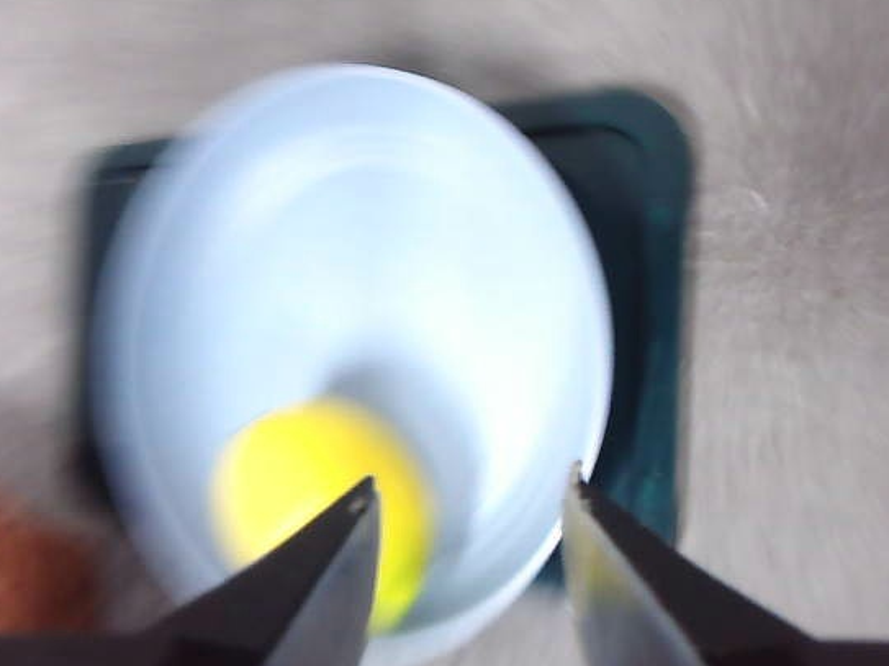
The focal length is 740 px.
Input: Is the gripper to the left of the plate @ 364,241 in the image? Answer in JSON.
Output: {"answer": false}
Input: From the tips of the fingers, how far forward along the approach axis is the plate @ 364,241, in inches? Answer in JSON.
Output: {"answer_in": 6.1}
